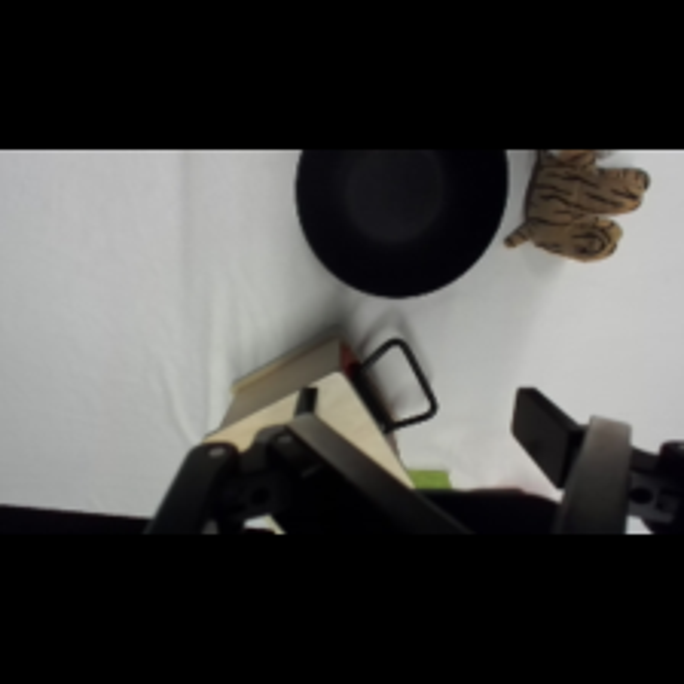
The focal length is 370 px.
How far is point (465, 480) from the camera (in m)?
0.496
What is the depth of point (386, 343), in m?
0.369
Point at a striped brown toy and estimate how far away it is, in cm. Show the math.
Position in the image: (572, 200)
Opposite edges: (530, 190), (616, 222)
Span in pixels = √((616 − 530)² + (222 − 190)²) = 92 px
Actual span ≈ 7.7 cm
Distance = focal length × actual span ÷ span in pixels = 370 × 7.7 ÷ 92 = 31.0 cm
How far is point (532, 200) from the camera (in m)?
0.337
